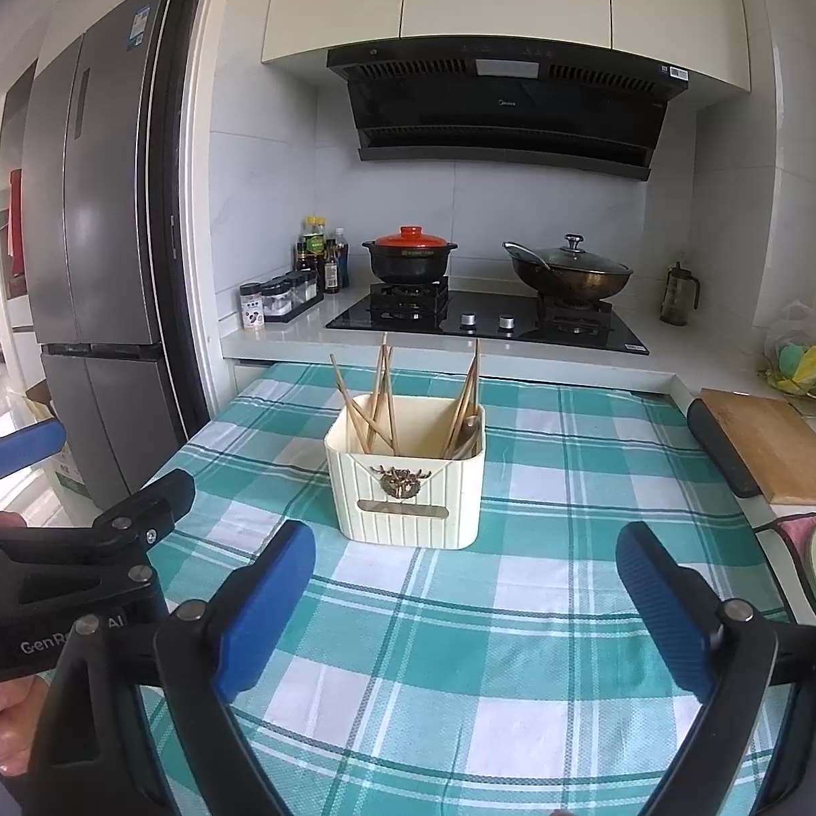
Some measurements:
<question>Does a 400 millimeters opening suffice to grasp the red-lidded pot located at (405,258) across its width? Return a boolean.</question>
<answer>true</answer>
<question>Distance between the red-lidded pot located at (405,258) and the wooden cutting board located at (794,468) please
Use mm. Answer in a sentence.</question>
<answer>The vector from the red-lidded pot located at (405,258) to the wooden cutting board located at (794,468) has a length of 926 millimeters.</answer>
